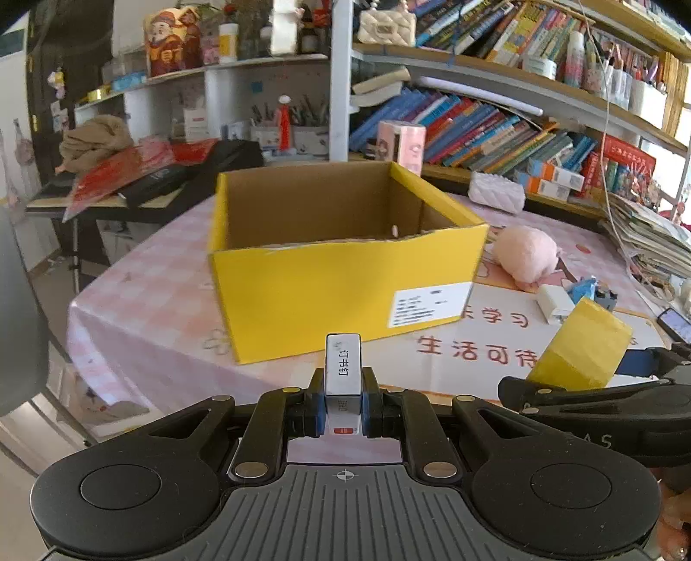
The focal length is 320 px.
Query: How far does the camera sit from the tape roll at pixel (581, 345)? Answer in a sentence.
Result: Relative to the camera, the tape roll at pixel (581, 345) sits at a depth of 14.2 centimetres.
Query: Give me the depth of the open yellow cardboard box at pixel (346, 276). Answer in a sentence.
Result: From where the picture was taken, the open yellow cardboard box at pixel (346, 276) is about 24.8 centimetres away.
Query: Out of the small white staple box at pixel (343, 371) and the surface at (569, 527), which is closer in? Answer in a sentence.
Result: Looking at the small white staple box at pixel (343, 371) and the surface at (569, 527), the camera sits closer to the surface at (569, 527).
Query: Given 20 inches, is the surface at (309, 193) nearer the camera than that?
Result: Yes.
